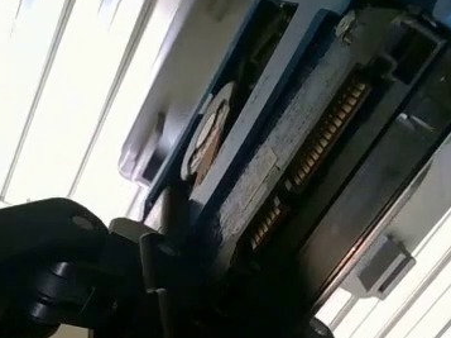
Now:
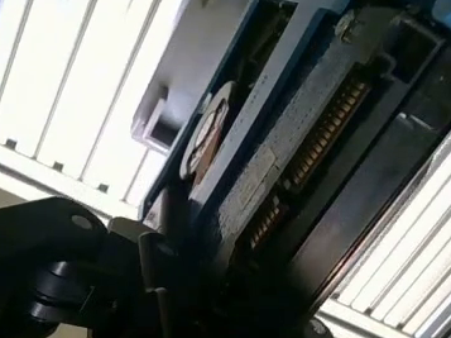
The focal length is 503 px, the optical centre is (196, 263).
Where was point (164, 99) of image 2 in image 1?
[160, 129]
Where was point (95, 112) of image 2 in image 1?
[74, 144]
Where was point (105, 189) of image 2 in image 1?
hidden
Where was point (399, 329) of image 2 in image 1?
out of view
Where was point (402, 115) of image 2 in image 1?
moved
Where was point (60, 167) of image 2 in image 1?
hidden
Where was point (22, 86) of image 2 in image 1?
out of view
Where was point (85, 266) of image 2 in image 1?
on the gripper
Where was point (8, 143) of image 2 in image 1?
out of view
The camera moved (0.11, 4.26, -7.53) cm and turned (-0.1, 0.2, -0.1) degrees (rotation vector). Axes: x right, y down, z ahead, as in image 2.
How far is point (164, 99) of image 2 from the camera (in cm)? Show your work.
Match in image 1: (160, 129)
Lens distortion: small
Corrected for the turn = (160, 129) rotated by (0.1, -0.2, 0.1) degrees = (158, 128)
Parallax in y = 128 − 99 = 29 px
Pixels from centre = 128 − 263 = -135 px
Depth = (focal length × move down − pixels from centre × move ahead) ÷ parallax = (503 × 4.26 − (-135) × (-7.53)) ÷ 29 = (2142.78 − 1016.55) ÷ 29 = 1126.23 ÷ 29 = 38.8 cm
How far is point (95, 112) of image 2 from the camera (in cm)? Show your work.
Match in image 1: (74, 144)
Lens distortion: small
Corrected for the turn = (74, 144) rotated by (0.1, -0.2, 0.1) degrees = (72, 143)
Parallax in y = 143 − 112 = 31 px
Pixels from centre = 143 − 263 = -120 px
Depth = (focal length × move down − pixels from centre × move ahead) ÷ parallax = (503 × 4.26 − (-120) × (-7.53)) ÷ 31 = (2142.78 − 903.6) ÷ 31 = 1239.18 ÷ 31 = 40.0 cm
